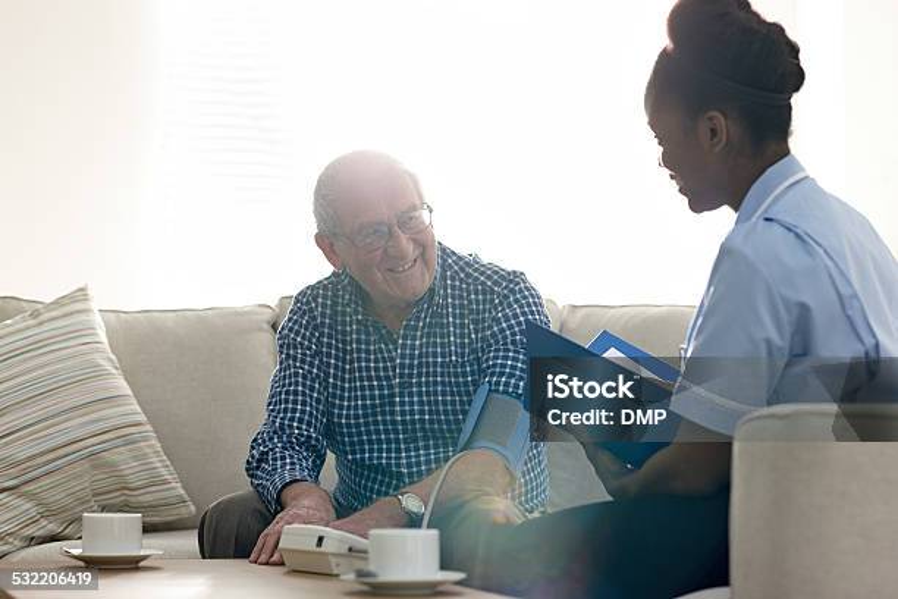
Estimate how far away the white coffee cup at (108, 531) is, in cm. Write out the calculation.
Edges: (81, 533), (142, 533)
Real span ≈ 7.9 cm
Span in the image = 142 − 81 = 61 px
Focal length ≈ 2300 px
Distance = focal length × real span / span in the image = 2300 × 7.9 / 61 = 297.9 cm
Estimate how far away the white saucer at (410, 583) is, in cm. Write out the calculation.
Edges: (346, 580), (465, 576)
Real span ≈ 13.6 cm
Span in the image = √((465 − 346)² + (580 − 576)²) = 119 px
Distance = focal length × real span / span in the image = 2300 × 13.6 / 119 = 262.9 cm
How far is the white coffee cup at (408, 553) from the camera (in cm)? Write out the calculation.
Edges: (368, 553), (440, 553)
Real span ≈ 8.2 cm
Span in the image = 440 − 368 = 72 px
Distance = focal length × real span / span in the image = 2300 × 8.2 / 72 = 261.9 cm
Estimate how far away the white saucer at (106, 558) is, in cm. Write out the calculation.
Edges: (62, 553), (161, 554)
Real span ≈ 12.7 cm
Span in the image = √((161 − 62)² + (554 − 553)²) = 99 px
Distance = focal length × real span / span in the image = 2300 × 12.7 / 99 = 295.1 cm
